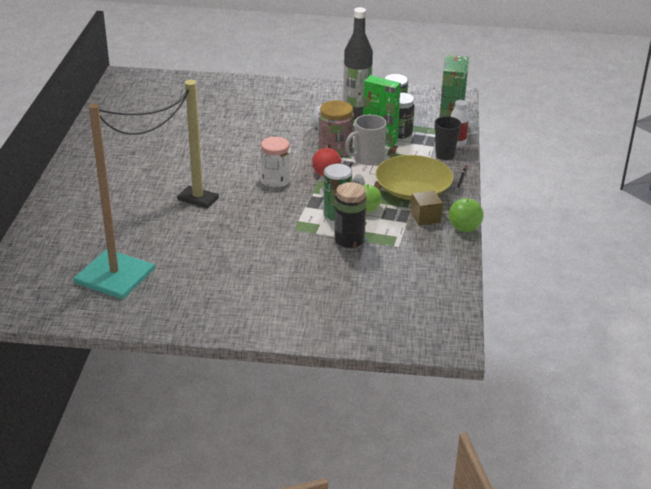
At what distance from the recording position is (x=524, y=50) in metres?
4.90

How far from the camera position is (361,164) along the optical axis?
8.895ft

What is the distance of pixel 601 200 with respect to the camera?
3.89m

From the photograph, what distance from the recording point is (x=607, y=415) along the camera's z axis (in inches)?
117.61

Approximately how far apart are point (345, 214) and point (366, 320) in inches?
10.66

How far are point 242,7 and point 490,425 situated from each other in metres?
2.94

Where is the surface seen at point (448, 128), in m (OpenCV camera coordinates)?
(0.316, -0.297, 2.738)

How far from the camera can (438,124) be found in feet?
8.94

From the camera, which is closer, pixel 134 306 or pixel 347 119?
pixel 134 306

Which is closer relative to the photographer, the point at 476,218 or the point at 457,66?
the point at 476,218

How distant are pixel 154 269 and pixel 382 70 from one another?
2.60 metres

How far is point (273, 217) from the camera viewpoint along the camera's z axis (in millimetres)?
2514

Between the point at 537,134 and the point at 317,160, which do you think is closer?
the point at 317,160

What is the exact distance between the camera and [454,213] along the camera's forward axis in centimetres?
244.1

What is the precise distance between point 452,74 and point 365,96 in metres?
0.23

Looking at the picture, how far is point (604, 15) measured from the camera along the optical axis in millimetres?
5016

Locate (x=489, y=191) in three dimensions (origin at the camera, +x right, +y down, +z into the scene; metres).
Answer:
(0.601, -0.192, 3.922)
